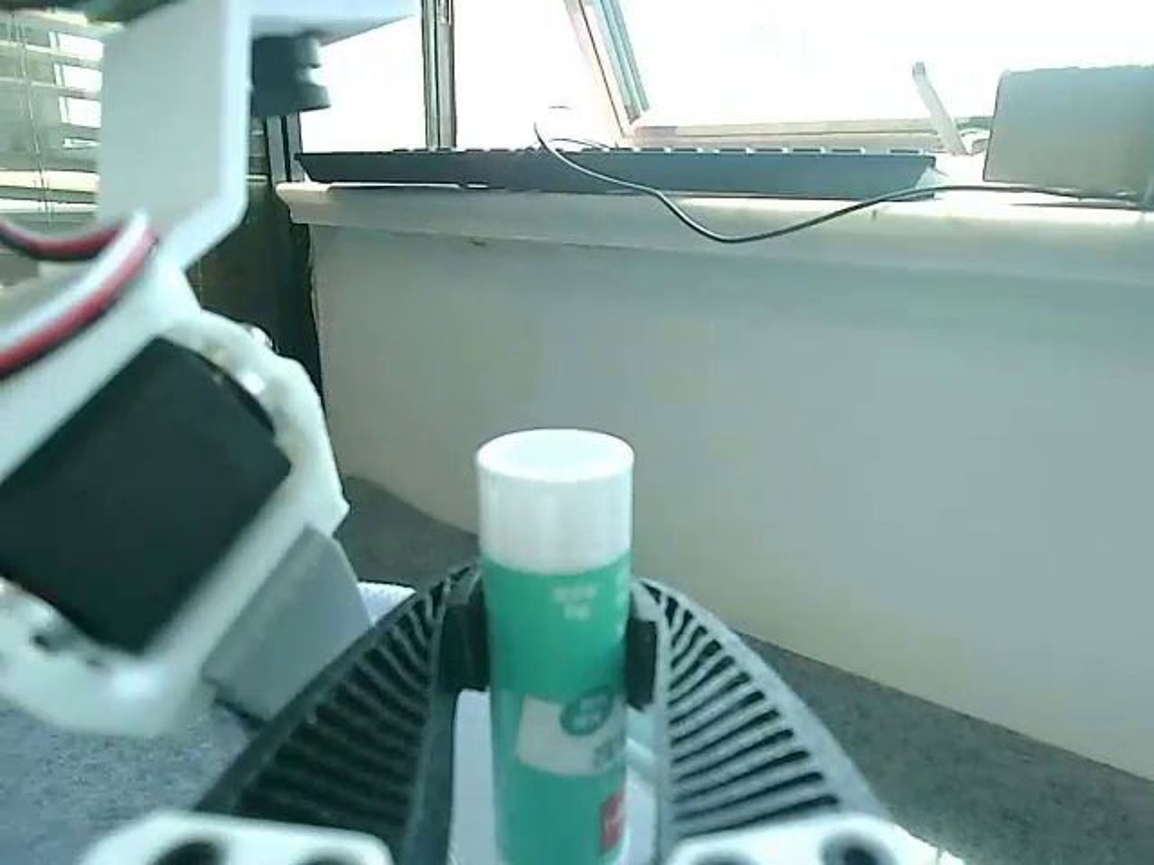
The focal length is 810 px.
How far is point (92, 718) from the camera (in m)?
0.094
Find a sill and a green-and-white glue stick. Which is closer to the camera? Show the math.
Sill: at (983, 235), depth ~ 36.1 cm
Green-and-white glue stick: at (554, 485), depth ~ 10.6 cm
Compare the depths: 10.6 < 36.1
Closer to the camera: green-and-white glue stick
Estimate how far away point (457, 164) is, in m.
0.525
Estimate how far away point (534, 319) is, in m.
0.571
